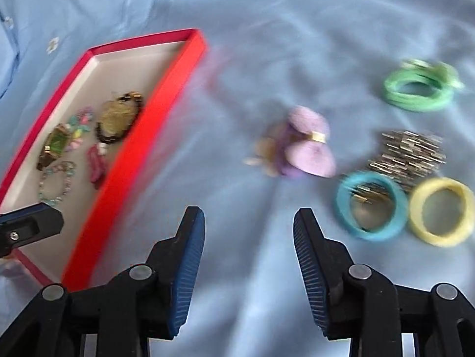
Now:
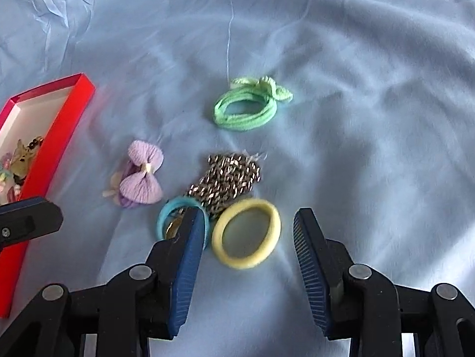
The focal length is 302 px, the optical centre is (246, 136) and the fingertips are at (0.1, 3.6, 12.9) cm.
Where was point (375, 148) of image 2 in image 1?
out of view
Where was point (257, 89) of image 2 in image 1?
[430, 73]
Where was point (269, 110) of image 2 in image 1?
[443, 95]
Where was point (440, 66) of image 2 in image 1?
out of view
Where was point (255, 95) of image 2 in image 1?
[427, 79]
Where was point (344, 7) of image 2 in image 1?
out of view
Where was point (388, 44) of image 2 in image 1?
out of view
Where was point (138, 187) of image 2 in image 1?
[309, 157]
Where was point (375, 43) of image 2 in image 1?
out of view
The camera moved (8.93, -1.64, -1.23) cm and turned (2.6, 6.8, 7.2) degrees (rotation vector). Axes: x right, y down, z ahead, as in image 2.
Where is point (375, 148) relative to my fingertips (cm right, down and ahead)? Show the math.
In image 1: out of view, so can't triangulate
Depth ≈ 14.9 cm
Right of the camera ≈ 6.8 cm
Down from the camera ≈ 0.6 cm
Offset = (right, down, depth) - fingertips = (6.8, 0.6, 14.9) - (0.1, 3.6, 12.9) = (6.7, -3.0, 2.0) cm
Between the fingers? no
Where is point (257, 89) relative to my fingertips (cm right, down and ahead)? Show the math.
In image 1: (430, 73)
Lens distortion: too large to triangulate
Depth ≈ 19.8 cm
Right of the camera = (x - centre x) * depth / focal length = (257 - 246) * 19.8 / 302 = 0.7 cm
Down from the camera = (y - centre y) * depth / focal length = (89 - 136) * 19.8 / 302 = -3.1 cm
Offset = (right, down, depth) - fingertips = (0.7, -3.1, 19.8) - (0.1, 3.6, 12.9) = (0.6, -6.7, 6.9) cm
Between the fingers? no
